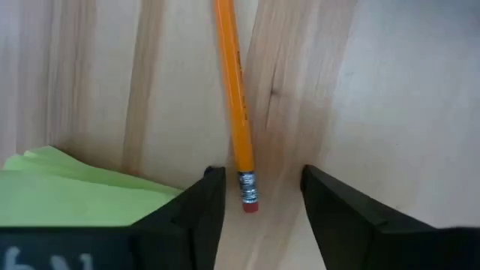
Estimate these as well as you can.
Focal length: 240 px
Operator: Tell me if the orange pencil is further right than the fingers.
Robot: nope
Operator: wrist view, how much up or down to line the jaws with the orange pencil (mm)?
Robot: 66 mm up
